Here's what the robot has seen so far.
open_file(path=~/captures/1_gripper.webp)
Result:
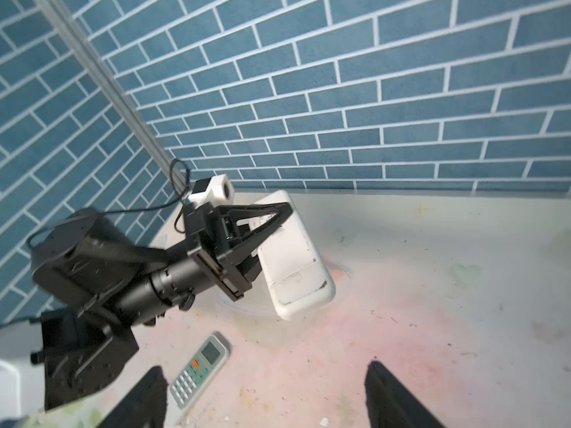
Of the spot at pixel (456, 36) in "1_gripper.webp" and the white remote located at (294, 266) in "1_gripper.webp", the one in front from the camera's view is the white remote located at (294, 266) in "1_gripper.webp".
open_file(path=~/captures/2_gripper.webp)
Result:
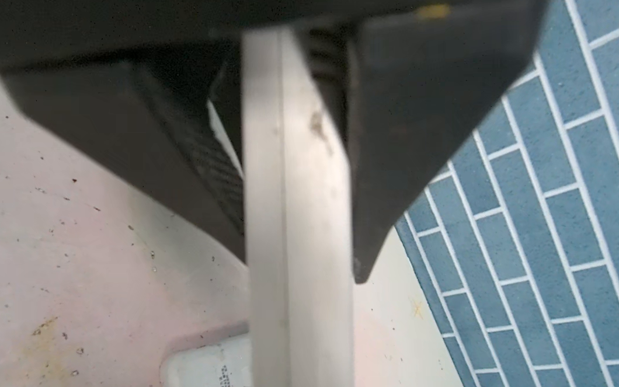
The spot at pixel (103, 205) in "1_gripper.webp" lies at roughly 65.2 centimetres from the camera.
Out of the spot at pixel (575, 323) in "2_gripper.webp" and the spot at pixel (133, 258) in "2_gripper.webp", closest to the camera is the spot at pixel (133, 258) in "2_gripper.webp".
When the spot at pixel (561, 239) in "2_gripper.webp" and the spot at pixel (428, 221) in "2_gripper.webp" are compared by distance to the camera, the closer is the spot at pixel (561, 239) in "2_gripper.webp".
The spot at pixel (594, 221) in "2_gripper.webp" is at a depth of 45.3 centimetres.
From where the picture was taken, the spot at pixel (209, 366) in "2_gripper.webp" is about 24.7 centimetres away.
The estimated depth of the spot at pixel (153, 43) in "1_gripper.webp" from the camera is 53.9 centimetres.
